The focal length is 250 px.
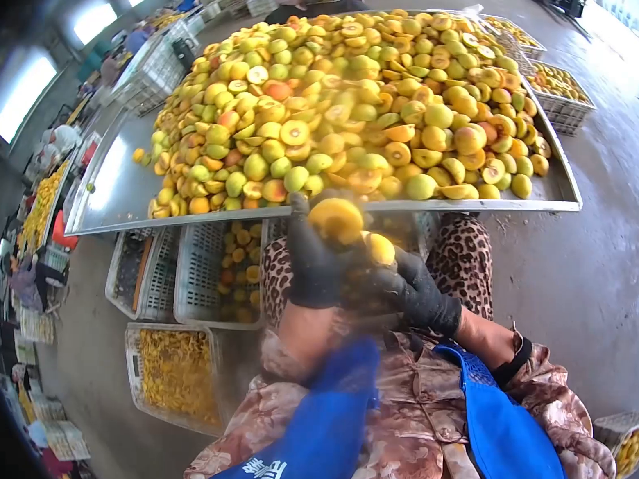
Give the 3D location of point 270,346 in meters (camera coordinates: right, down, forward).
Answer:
(-0.070, 0.144, 0.316)

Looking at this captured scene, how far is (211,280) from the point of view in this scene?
3.080 feet

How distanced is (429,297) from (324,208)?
17.3cm

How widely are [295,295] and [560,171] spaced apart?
0.741 m

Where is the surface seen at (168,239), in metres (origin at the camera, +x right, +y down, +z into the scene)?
(-0.654, -0.001, 0.940)

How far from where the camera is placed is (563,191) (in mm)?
421

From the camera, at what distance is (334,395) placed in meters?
0.187

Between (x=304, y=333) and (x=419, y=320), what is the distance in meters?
0.147

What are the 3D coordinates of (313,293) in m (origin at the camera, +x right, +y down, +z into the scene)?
(-0.008, 0.066, 0.305)

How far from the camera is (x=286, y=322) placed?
1.037 ft

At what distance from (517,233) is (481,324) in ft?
2.596

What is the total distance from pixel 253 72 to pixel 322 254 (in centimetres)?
62.9

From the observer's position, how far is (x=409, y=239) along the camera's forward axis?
2.853 feet

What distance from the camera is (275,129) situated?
1.792 ft

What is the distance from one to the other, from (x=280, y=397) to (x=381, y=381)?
0.406ft

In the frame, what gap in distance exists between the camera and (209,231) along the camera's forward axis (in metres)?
0.969

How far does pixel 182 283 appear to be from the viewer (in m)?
0.768

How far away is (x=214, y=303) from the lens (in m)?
0.932
